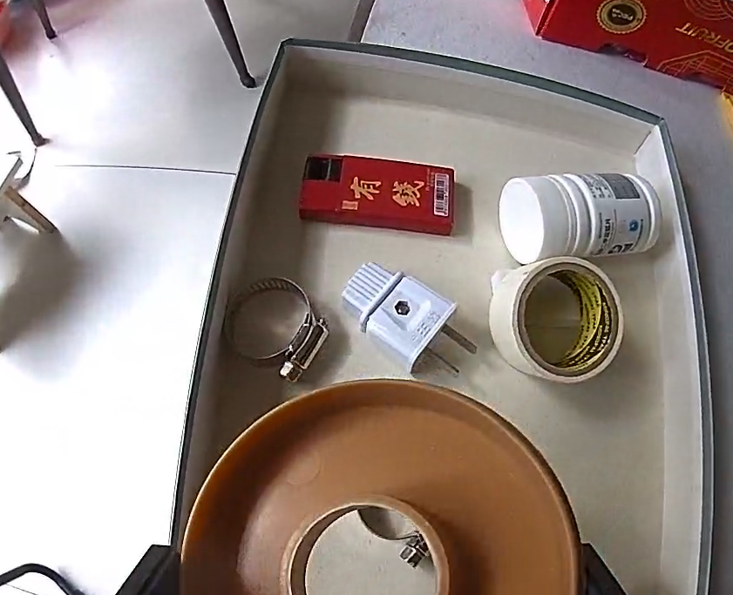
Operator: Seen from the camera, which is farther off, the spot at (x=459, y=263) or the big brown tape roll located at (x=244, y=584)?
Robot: spot at (x=459, y=263)
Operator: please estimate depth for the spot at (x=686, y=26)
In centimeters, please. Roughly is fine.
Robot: 29
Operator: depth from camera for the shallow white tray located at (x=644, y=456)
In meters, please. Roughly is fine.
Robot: 0.21
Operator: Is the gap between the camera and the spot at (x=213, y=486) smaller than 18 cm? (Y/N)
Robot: Y.
